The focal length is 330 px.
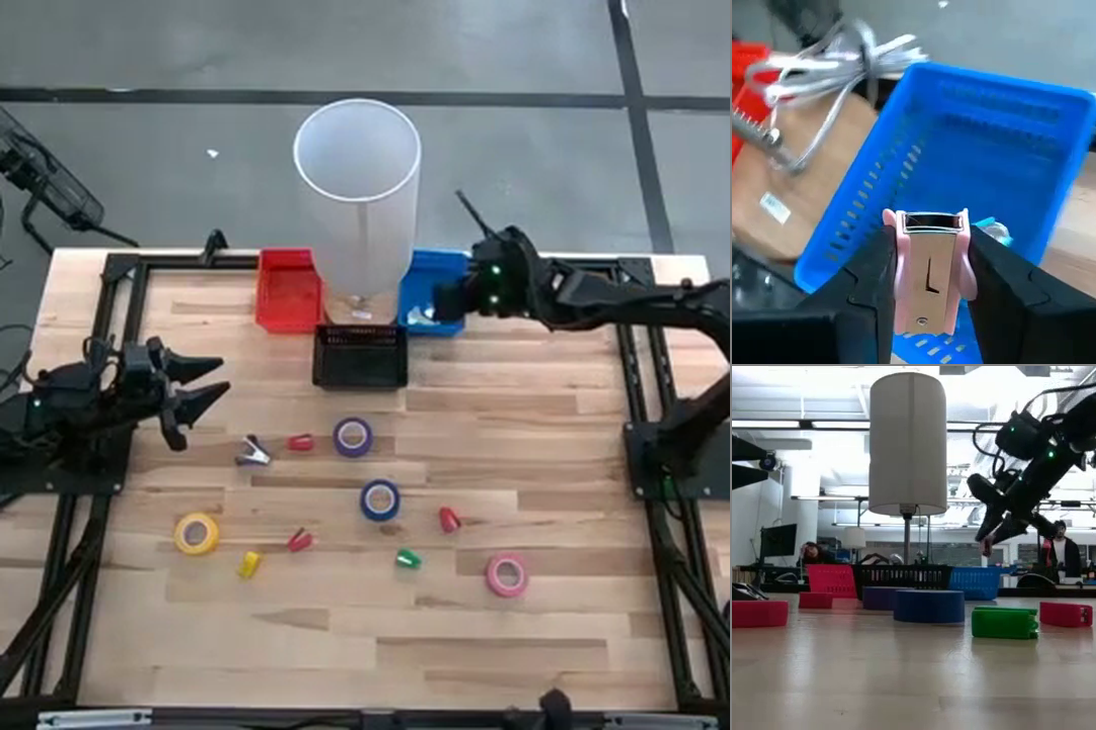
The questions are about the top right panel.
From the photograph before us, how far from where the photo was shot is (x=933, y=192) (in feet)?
0.741

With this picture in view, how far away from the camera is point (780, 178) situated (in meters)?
0.240

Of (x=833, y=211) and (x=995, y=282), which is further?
(x=833, y=211)

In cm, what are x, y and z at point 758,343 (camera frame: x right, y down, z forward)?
(-1.7, 1.8, 3.5)

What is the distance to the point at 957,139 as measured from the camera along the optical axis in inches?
9.21

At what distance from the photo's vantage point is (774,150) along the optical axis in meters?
0.207

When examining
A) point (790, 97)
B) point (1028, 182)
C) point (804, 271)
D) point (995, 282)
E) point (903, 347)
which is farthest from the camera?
point (790, 97)

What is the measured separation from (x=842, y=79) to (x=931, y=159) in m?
0.093

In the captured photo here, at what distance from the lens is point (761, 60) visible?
277 millimetres

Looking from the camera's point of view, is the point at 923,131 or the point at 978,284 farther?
the point at 923,131

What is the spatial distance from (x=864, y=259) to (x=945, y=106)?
16.3 centimetres

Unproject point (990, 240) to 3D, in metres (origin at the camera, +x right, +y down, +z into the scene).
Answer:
(0.021, 0.016, 0.094)

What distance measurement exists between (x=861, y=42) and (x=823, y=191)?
0.113 metres

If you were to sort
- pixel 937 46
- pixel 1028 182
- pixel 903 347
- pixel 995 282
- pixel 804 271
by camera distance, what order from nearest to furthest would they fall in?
pixel 995 282, pixel 903 347, pixel 804 271, pixel 1028 182, pixel 937 46

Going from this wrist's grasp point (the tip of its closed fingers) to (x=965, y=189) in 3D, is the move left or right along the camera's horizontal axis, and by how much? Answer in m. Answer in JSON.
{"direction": "right", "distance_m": 0.028}

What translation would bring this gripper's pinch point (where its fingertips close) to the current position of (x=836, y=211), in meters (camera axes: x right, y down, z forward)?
(-0.051, -0.002, 0.078)

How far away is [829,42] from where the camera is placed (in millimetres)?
272

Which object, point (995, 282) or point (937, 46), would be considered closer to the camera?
point (995, 282)

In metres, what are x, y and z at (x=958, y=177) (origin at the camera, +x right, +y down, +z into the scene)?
(0.030, -0.003, 0.224)

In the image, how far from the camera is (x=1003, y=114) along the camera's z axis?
0.660 ft

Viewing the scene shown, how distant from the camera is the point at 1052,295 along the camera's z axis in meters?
0.063

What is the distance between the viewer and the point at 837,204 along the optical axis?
0.187 meters

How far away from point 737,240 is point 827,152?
9.2cm

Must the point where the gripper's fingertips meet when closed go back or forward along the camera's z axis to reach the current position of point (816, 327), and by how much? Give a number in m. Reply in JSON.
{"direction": "back", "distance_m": 0.074}

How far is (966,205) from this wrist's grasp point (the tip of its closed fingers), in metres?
0.110

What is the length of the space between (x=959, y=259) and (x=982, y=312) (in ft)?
0.055

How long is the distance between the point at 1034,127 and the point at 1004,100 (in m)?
0.025
